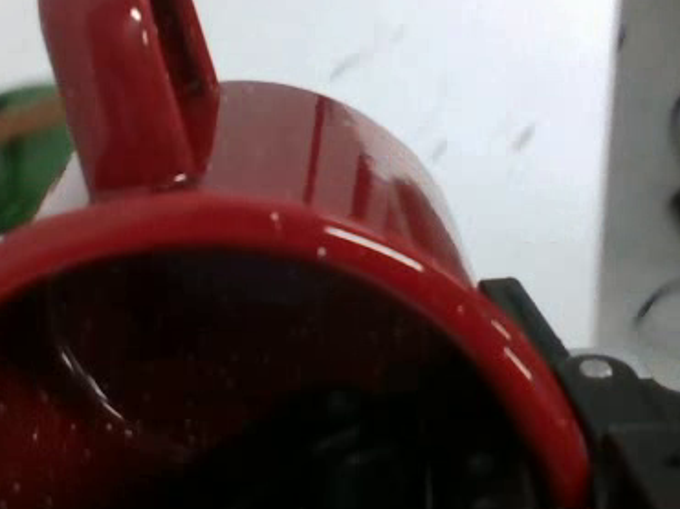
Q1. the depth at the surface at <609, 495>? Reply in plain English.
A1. The surface at <609, 495> has a depth from the camera of 0.130 m.

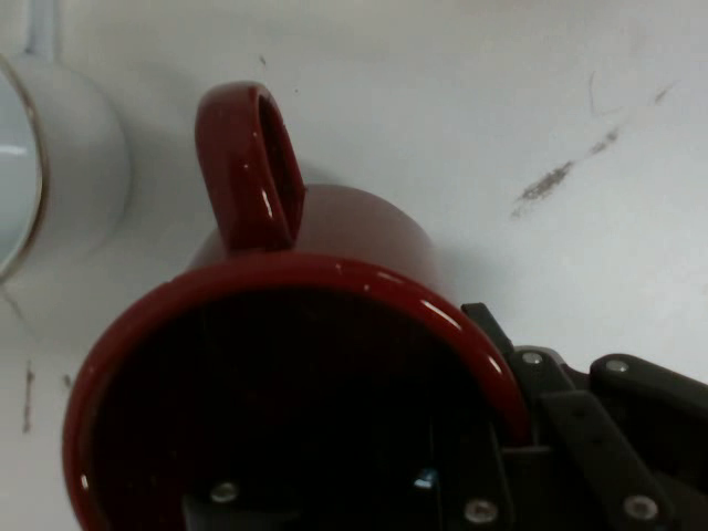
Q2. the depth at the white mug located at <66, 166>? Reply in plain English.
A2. The white mug located at <66, 166> has a depth from the camera of 0.194 m.

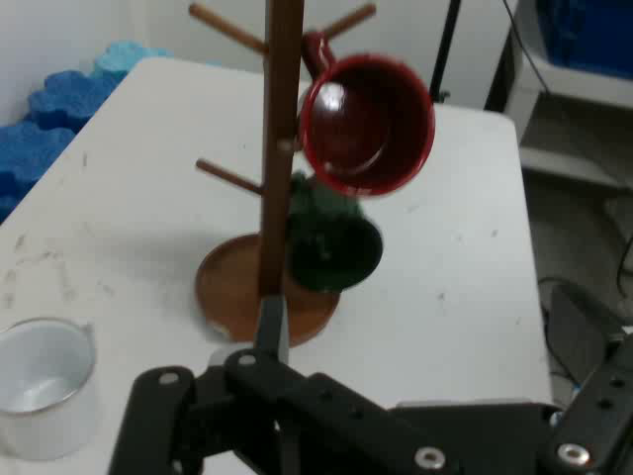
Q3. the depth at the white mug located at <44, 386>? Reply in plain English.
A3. The white mug located at <44, 386> has a depth from the camera of 0.501 m.

